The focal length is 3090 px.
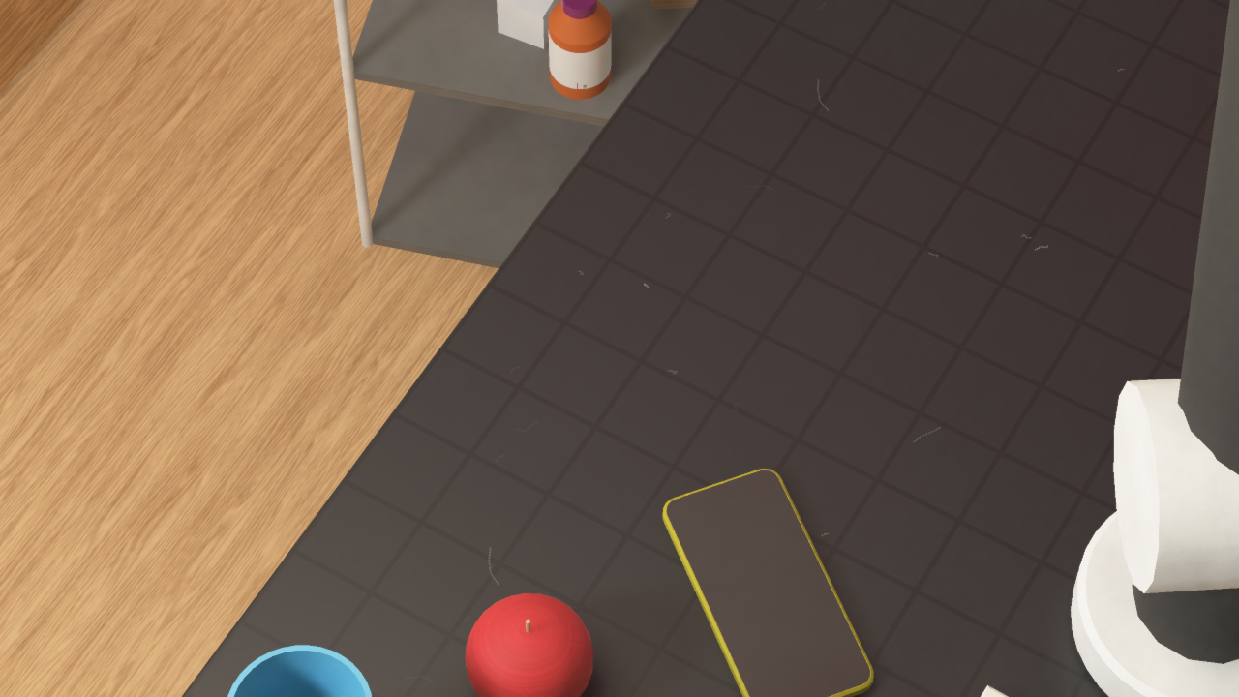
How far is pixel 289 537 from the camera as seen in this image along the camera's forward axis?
9.088ft

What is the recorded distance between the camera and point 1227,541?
152.3 centimetres

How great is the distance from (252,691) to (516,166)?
143.3cm

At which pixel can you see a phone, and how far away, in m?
(766, 590), 1.707 m

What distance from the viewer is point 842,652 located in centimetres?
168.6

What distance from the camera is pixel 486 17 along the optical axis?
274.8cm

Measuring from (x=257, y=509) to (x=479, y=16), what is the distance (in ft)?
1.594

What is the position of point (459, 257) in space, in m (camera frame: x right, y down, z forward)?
(-0.152, -0.087, 2.926)

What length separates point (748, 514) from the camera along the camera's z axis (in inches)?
68.21

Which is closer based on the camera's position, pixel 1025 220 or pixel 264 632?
pixel 264 632

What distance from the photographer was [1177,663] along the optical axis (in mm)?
1654

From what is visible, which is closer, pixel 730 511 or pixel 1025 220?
pixel 730 511

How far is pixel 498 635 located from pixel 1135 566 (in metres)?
0.335

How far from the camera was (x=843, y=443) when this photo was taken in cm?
176.7

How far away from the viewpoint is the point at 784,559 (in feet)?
5.634

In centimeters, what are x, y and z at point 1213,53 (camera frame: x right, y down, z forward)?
(36.9, -18.3, 192.0)

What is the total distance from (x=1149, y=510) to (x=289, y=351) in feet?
4.779
